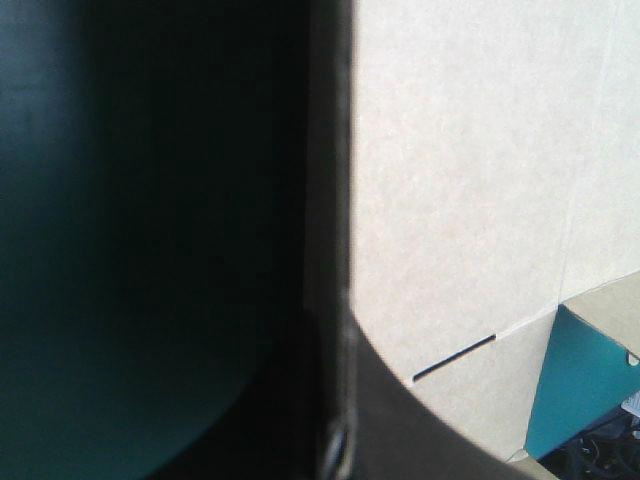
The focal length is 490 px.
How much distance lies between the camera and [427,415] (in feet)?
0.241

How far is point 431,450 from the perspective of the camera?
0.063 meters

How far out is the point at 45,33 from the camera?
0.109m

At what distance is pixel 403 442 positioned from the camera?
2.59 inches

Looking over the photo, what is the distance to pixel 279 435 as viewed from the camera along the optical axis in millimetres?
69

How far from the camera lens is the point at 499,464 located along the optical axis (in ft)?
0.197

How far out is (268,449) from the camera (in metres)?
0.065

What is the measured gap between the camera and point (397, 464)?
6.0 cm

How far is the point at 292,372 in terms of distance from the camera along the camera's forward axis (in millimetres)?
87

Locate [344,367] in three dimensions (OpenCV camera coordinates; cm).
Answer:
(0.5, 2.7, 8.9)
